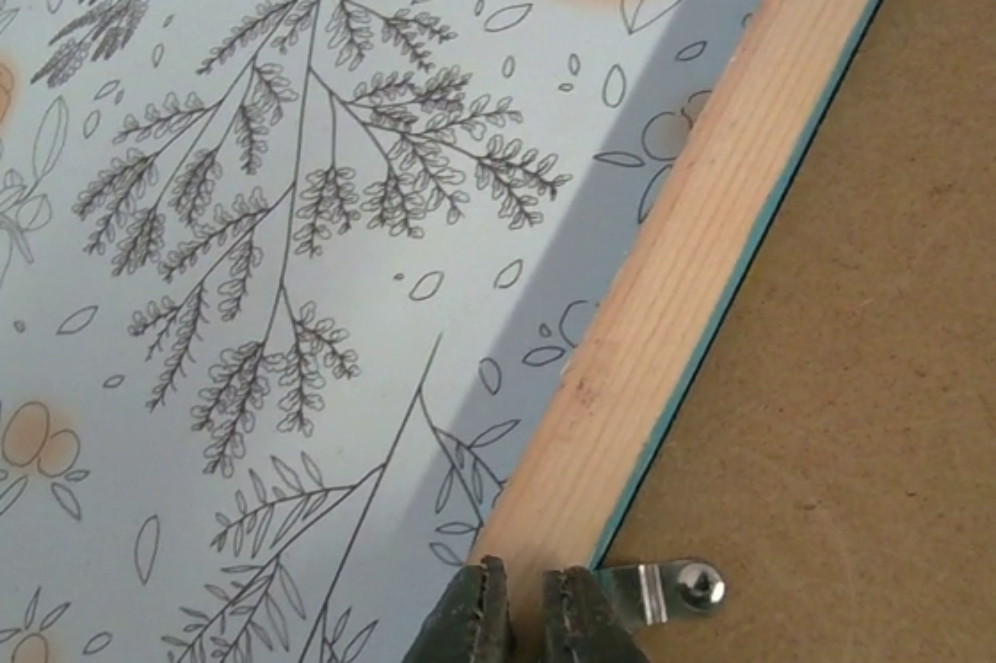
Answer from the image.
Which direction along each gripper axis, and how far, to get the fingertips on the brown backing board near (952, 473)? I need it in millimeters. No need to be exact.

It's 55 mm right, 13 mm up and 10 mm forward.

